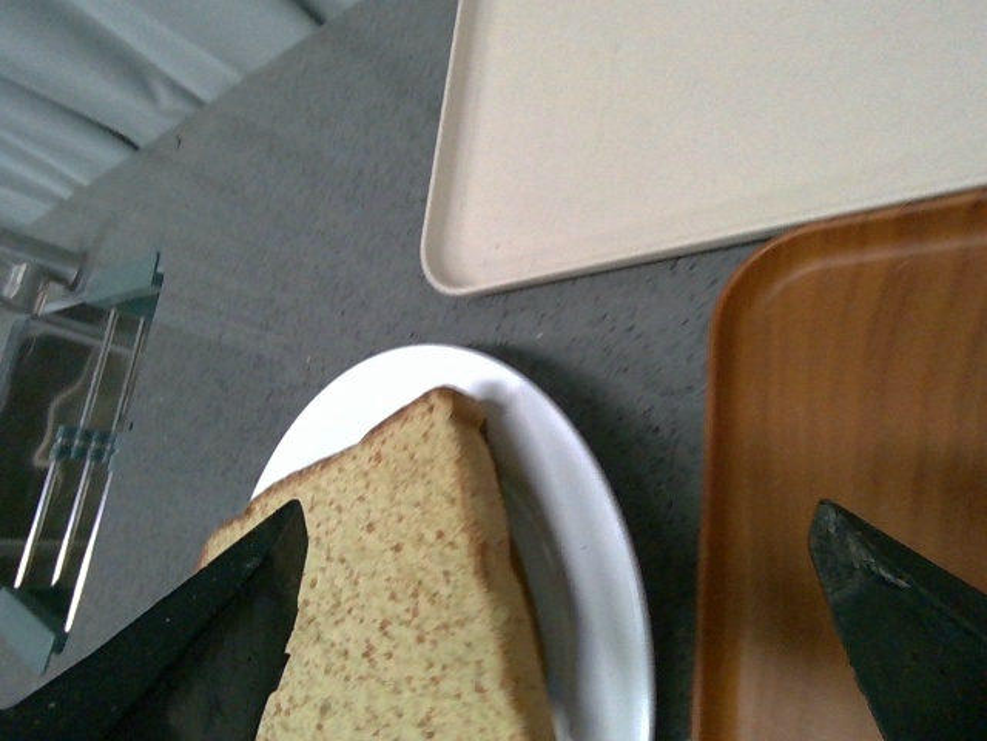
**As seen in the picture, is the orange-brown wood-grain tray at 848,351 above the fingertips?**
yes

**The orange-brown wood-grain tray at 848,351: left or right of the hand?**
right

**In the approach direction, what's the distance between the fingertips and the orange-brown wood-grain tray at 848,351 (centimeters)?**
7.5

